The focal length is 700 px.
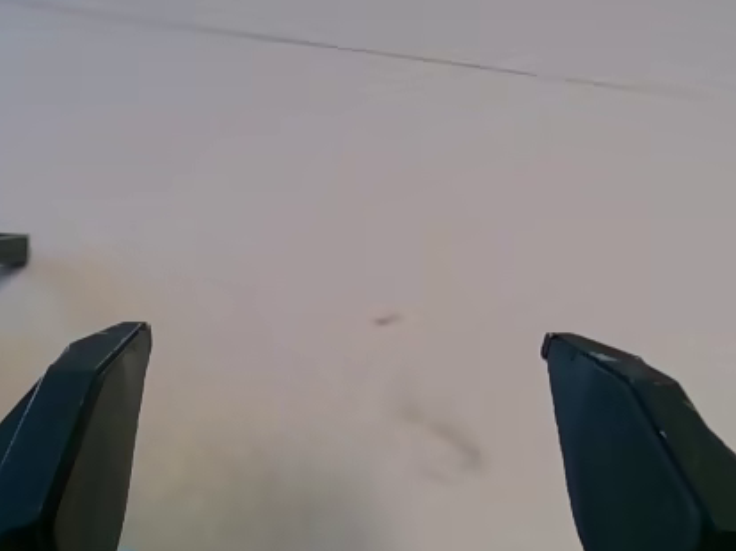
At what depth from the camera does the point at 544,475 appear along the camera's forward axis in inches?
8.41

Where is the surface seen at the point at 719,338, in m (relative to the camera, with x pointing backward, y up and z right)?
(-0.258, -0.023, 0.123)

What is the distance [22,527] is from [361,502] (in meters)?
0.143

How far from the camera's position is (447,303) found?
0.868 feet

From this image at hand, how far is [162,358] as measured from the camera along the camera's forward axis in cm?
24.0

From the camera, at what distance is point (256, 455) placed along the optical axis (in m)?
0.213

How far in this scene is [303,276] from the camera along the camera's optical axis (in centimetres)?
27.2

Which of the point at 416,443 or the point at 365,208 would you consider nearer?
the point at 416,443

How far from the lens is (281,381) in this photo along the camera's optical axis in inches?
9.25

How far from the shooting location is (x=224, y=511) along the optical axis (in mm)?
199

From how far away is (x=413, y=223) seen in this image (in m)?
0.297

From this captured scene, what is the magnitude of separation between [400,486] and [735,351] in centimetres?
13.1

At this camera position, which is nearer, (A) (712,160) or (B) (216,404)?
(B) (216,404)

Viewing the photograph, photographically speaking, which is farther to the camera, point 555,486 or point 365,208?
point 365,208

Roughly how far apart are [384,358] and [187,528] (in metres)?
0.088

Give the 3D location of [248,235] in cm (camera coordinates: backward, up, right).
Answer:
(-28.7, 1.6, -5.0)

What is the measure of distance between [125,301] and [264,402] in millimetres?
70

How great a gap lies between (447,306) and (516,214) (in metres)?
0.064

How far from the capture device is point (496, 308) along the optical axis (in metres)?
0.264

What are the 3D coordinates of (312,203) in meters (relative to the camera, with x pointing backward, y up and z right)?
(-0.302, 0.031, -0.025)

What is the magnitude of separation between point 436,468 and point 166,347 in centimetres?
10.3
